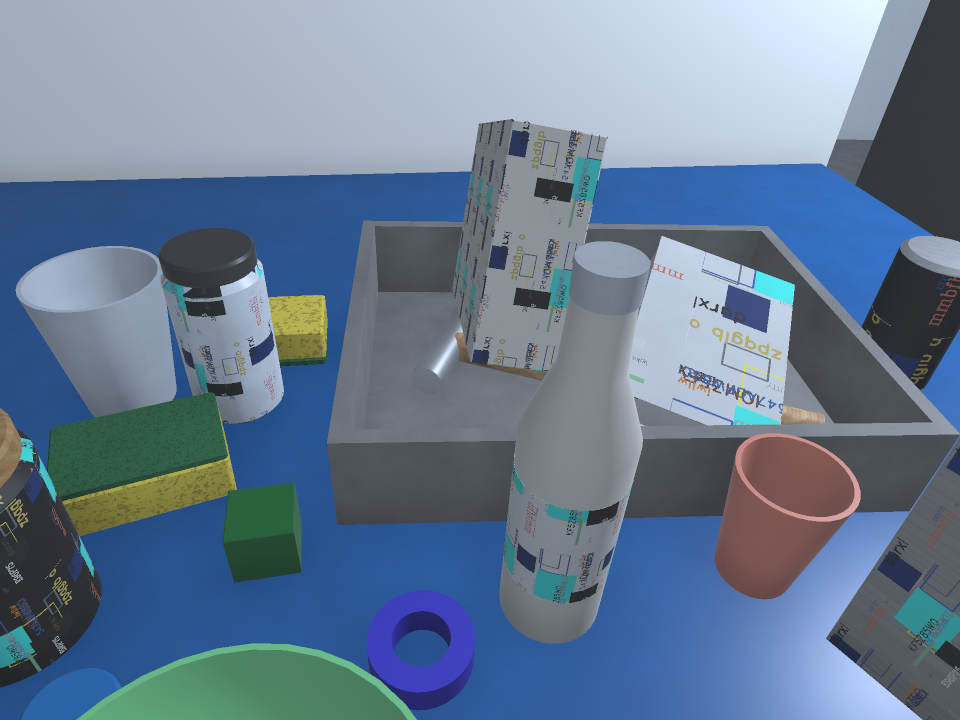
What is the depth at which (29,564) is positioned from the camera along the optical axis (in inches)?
12.49

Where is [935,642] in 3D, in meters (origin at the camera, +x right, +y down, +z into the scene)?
(0.228, 0.141, 0.332)

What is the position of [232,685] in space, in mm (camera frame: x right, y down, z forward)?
(-114, 150, 304)

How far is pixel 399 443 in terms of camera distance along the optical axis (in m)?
0.40

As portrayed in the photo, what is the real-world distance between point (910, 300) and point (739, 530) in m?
0.28

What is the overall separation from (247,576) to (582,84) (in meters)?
0.76

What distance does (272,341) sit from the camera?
49.4 centimetres

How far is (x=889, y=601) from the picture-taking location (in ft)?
1.13

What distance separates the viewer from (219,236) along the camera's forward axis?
0.46 metres

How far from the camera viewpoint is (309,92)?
2.748 ft

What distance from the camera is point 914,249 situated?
529 millimetres

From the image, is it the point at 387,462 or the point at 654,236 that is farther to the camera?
the point at 654,236

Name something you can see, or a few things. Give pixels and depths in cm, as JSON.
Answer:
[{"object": "sponge", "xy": [140, 462], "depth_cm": 42.0}, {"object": "cup", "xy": [774, 533], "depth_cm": 36.4}]

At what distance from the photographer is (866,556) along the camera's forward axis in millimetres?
437

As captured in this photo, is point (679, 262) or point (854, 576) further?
point (679, 262)

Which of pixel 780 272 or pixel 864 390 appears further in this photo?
pixel 780 272

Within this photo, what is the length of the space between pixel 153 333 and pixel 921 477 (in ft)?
1.78

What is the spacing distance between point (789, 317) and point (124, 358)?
0.51 meters
